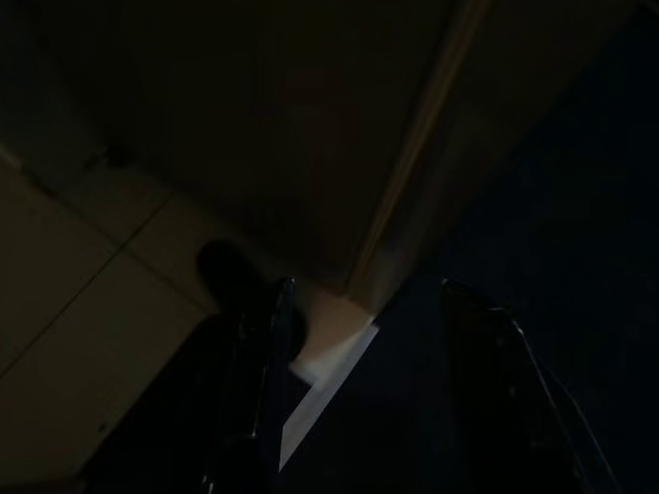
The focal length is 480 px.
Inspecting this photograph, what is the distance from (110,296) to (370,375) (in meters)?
0.41

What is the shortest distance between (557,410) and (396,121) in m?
0.26

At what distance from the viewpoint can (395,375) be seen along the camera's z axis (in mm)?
709

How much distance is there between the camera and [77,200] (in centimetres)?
79.7

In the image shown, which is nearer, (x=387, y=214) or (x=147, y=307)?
(x=387, y=214)

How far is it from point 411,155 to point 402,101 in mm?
48

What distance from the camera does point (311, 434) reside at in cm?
67.8

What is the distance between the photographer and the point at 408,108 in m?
0.29

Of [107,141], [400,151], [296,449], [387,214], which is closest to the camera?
[400,151]

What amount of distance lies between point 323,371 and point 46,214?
0.52 metres

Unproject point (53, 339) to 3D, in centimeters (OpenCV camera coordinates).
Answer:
(-41.2, 13.9, 71.6)

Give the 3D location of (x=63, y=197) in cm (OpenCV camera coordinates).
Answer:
(-44.7, -8.3, 79.9)

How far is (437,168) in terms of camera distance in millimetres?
323

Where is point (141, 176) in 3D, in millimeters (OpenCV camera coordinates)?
(-321, -121, 814)

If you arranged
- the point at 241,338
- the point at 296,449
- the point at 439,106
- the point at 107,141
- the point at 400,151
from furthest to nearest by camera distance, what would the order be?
the point at 107,141 → the point at 296,449 → the point at 400,151 → the point at 439,106 → the point at 241,338

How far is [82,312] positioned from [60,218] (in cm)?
17.1

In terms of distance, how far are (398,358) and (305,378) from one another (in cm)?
13.9

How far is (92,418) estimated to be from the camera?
26.75 inches

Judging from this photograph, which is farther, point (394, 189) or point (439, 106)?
point (394, 189)

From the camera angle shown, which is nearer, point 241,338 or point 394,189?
point 241,338

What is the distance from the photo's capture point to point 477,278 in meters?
0.76

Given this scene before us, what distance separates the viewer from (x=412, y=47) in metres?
0.25

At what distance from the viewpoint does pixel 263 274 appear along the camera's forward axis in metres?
0.74
